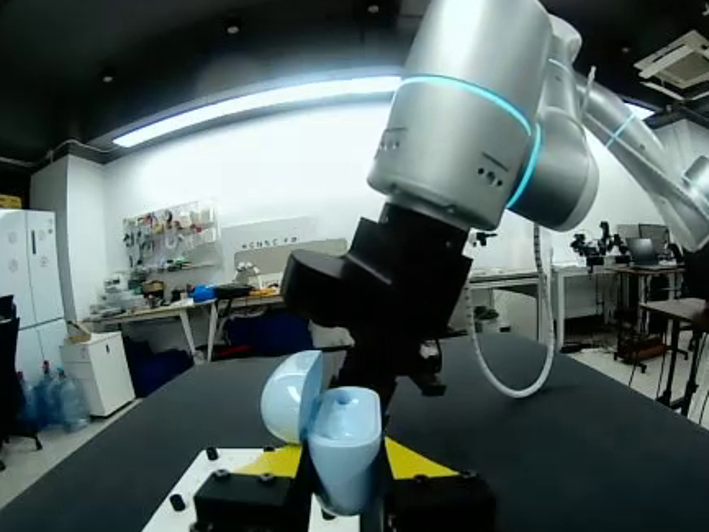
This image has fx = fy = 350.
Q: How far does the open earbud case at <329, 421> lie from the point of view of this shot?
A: 0.11 metres.
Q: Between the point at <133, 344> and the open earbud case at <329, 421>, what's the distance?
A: 3.39 metres.
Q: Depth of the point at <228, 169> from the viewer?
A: 3.16 metres.
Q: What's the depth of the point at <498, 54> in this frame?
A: 0.17 metres.
